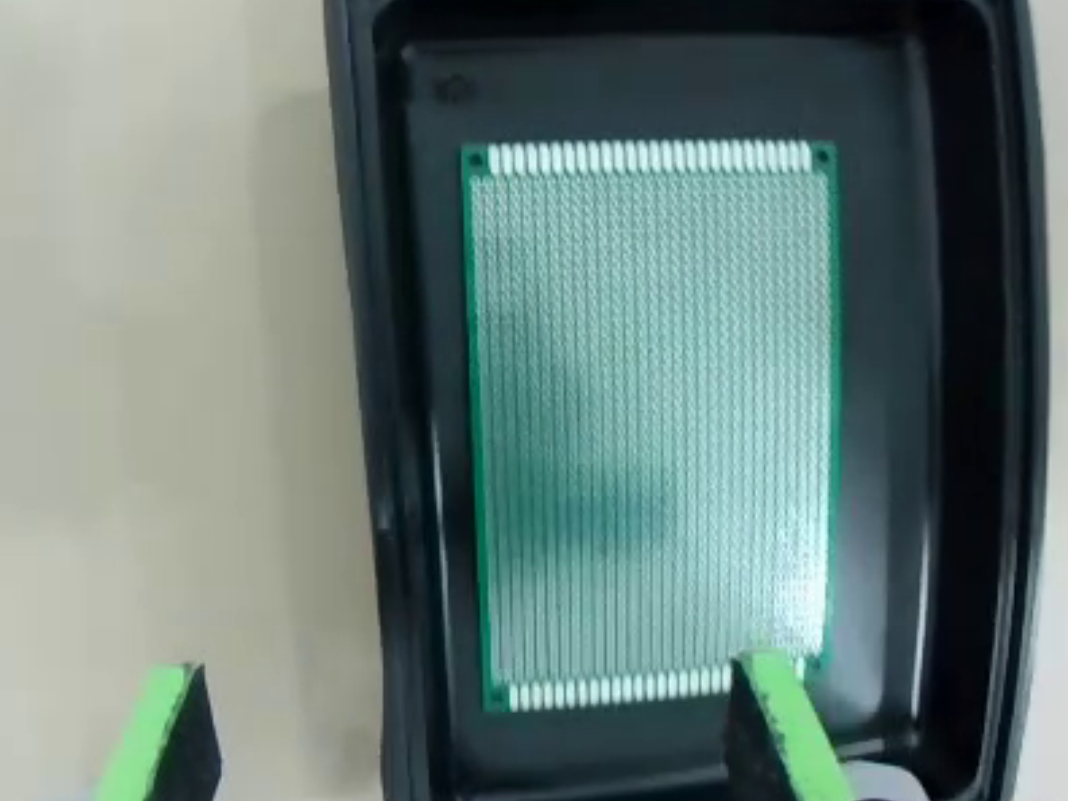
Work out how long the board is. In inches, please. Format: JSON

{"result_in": 4.8}

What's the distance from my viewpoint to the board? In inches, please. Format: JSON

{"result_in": 7.9}

